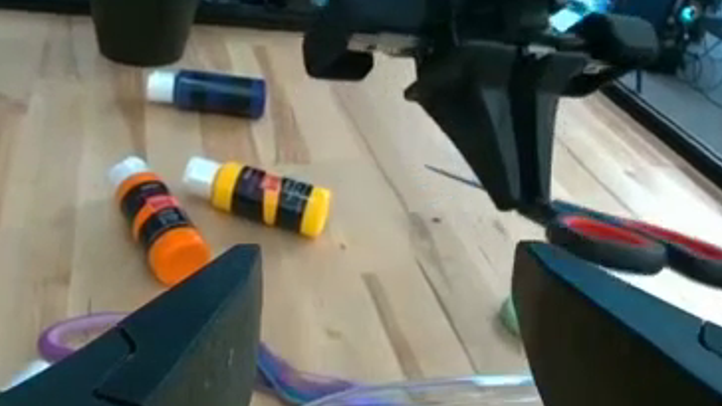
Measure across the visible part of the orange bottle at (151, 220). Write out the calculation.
Real size ≈ 3.1 cm
Edges: (133, 233), (177, 203)
Apparent size = √((177 - 133)² + (233 - 203)²) = 53 px
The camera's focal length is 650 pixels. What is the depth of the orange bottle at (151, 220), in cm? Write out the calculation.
Distance from the camera = focal length × real size / apparent size = 650 × 3.1 / 53 = 38.0 cm
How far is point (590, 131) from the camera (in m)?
0.681
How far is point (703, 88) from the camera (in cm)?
350.3
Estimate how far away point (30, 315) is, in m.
0.342
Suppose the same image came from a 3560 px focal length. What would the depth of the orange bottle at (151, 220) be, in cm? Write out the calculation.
Distance from the camera = focal length × real size / apparent size = 3560 × 3.1 / 53 = 208.2 cm
